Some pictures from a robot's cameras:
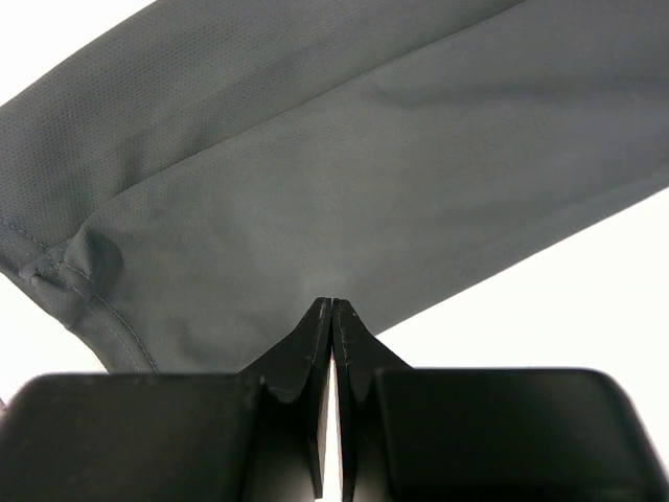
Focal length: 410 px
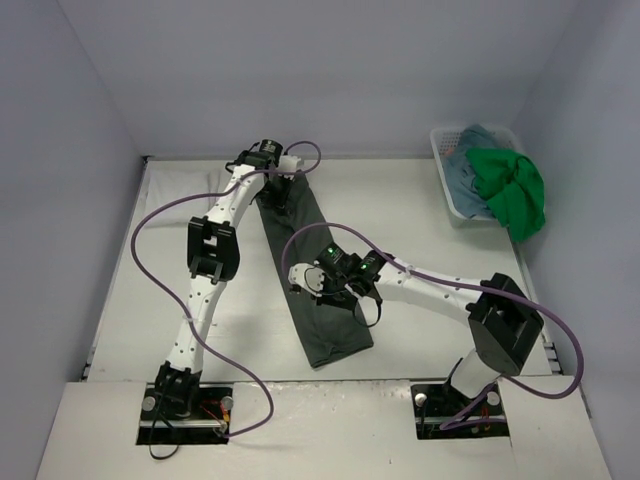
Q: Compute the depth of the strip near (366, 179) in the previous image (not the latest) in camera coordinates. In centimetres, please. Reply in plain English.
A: Estimated at 18.5 centimeters.
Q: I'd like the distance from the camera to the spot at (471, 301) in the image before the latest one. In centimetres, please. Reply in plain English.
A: The depth is 22.4 centimeters.
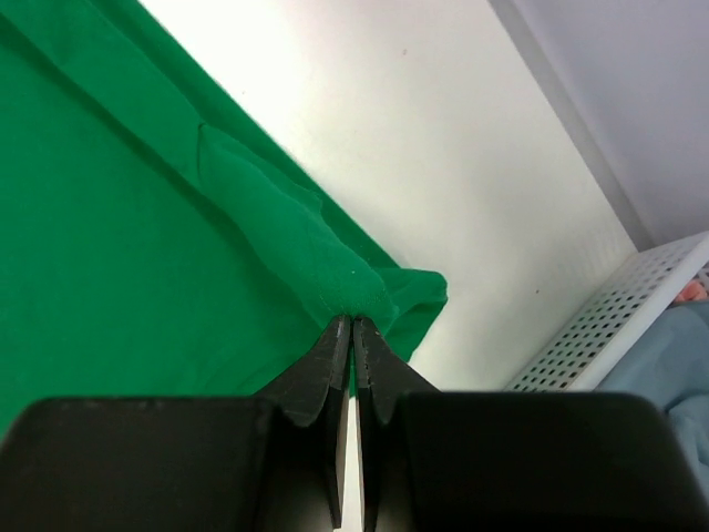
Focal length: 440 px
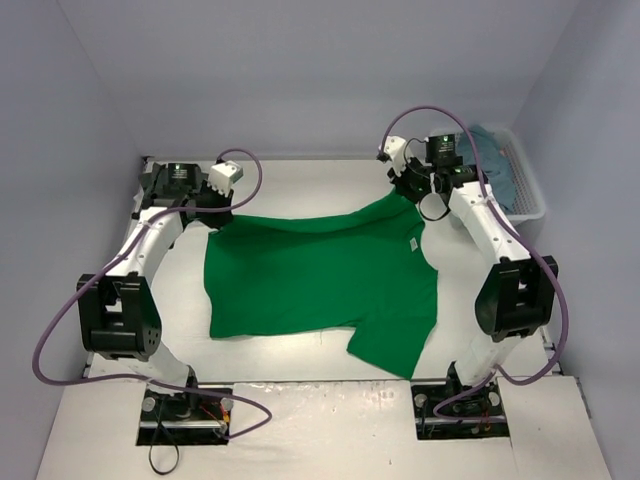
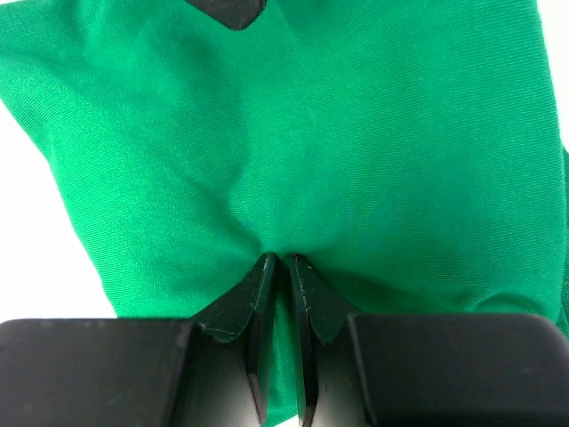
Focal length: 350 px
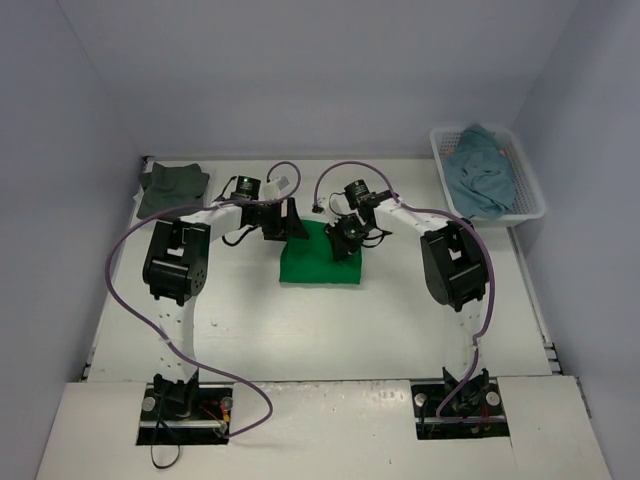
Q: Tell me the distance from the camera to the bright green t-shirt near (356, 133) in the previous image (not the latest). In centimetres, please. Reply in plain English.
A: Roughly 11.3 centimeters from the viewpoint.
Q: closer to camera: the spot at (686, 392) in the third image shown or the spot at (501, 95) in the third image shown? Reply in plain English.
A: The spot at (686, 392) in the third image shown, by the look of it.
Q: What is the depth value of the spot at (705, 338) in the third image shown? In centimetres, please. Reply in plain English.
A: Close to 31.8 centimeters.
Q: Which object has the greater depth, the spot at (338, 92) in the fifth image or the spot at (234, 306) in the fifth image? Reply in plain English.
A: The spot at (338, 92) in the fifth image is more distant.
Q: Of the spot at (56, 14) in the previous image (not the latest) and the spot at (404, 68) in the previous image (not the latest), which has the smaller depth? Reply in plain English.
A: Should be the spot at (404, 68) in the previous image (not the latest).
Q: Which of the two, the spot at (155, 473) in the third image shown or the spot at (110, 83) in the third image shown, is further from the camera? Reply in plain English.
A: The spot at (110, 83) in the third image shown is deeper.
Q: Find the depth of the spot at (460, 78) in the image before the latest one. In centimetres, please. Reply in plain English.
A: I'd say 10.0 centimeters.
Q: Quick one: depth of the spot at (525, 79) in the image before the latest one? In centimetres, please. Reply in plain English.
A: The camera is 9.6 centimeters from the spot at (525, 79) in the image before the latest one.
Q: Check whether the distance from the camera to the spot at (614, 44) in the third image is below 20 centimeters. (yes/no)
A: no
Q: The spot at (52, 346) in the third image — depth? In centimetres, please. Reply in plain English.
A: Maybe 28.4 centimeters.
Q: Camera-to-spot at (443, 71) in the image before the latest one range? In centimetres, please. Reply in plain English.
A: It's 10.0 centimeters away.
